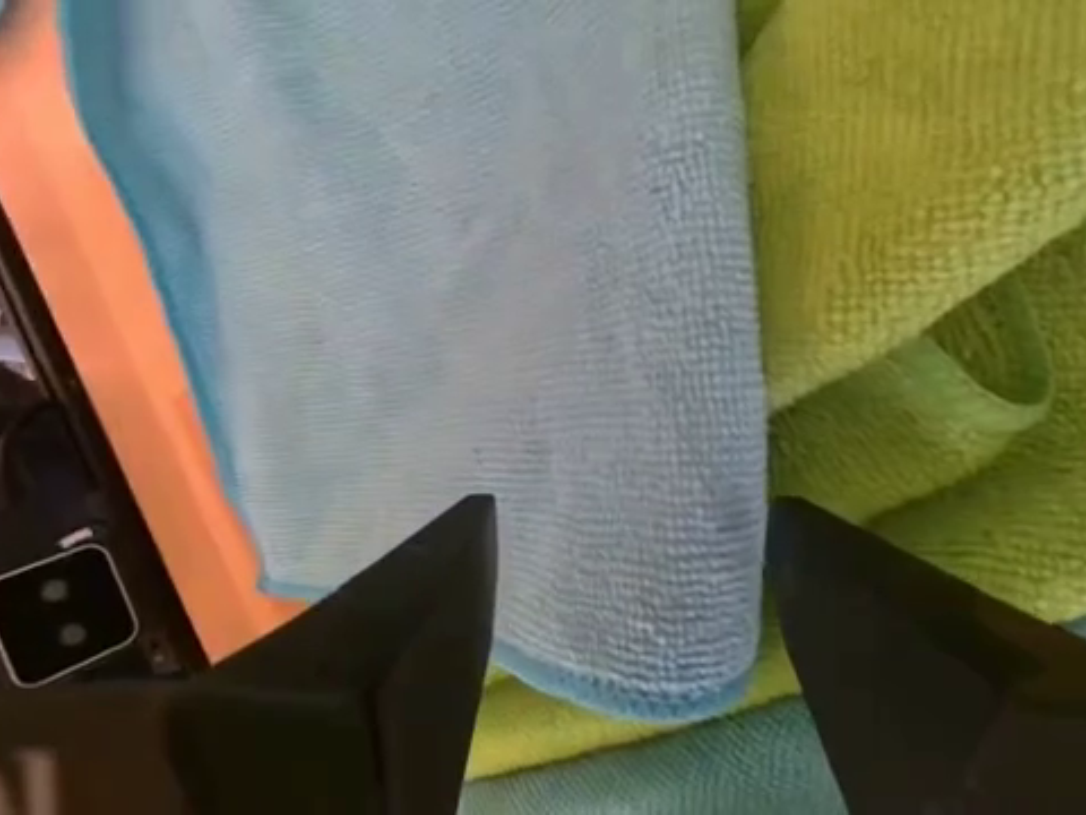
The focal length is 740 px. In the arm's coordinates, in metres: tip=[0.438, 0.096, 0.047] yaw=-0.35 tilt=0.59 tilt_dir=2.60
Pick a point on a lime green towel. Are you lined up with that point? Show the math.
Lime green towel: at (1030, 170)
Going straight down, the gripper lands at: (682, 504)
Error right in the image ≈ 0.042 m
Error up in the image ≈ 0.051 m
Image right, in the arm's axes = (cos(yaw), sin(yaw)) = (cos(-0.35), sin(-0.35)) = (0.939, -0.343)
Image up, in the arm's axes = (-sin(yaw), cos(yaw)) = (0.343, 0.939)
Move = error right × image right + error up × image up = 0.042 × (0.939, -0.343) + 0.051 × (0.343, 0.939) = (0.057, 0.033) m
Goal = tip + move = (0.438, 0.096) + (0.057, 0.033) = (0.495, 0.129) m
Distance to move = √(0.057² + 0.033²) = 0.066 m
Lined up (within 0.02 m)? 0.066 ≥ 0.02, so no
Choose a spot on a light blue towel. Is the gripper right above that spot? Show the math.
Light blue towel: at (428, 177)
Going straight down, the gripper lands at: (682, 504)
Error right in the image ≈ -0.075 m
Error up in the image ≈ 0.054 m
Image right, in the arm's axes = (cos(yaw), sin(yaw)) = (cos(-0.35), sin(-0.35)) = (0.939, -0.343)
Image up, in the arm's axes = (-sin(yaw), cos(yaw)) = (0.343, 0.939)
Move = error right × image right + error up × image up = -0.075 × (0.939, -0.343) + 0.054 × (0.343, 0.939) = (-0.052, 0.076) m
Goal = tip + move = (0.438, 0.096) + (-0.052, 0.076) = (0.386, 0.172) m
Distance to move = √((-0.052)² + 0.076²) = 0.092 m
Lined up (within 0.02 m)? 0.092 ≥ 0.02, so no
